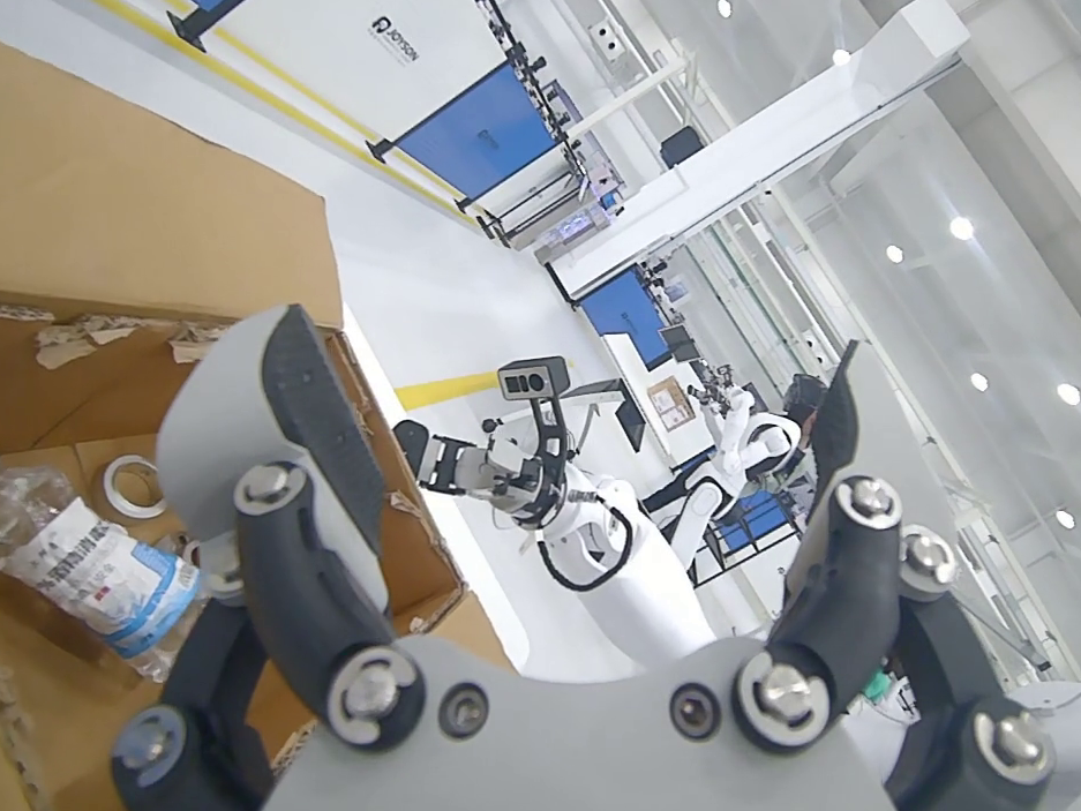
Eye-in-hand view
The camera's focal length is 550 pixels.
### In the image, should the bottle move up or down to reach the box at (22, 202)?
[a] down
[b] up
b

### how far and which way, in camera directions (left/right, up/down, forward/back), is the bottle at (32, 527) from the white label at (130, 591)?
[a] left 0.04 m, up 0.04 m, back 0.02 m
[b] right 0.04 m, down 0.04 m, back 0.02 m
[c] left 0.04 m, down 0.04 m, back 0.02 m
[d] right 0.04 m, up 0.04 m, back 0.02 m
a

### Please say which way the box at (22, 202) must be moved horizontally for it to be centred in this photo.
[a] right
[b] left
a

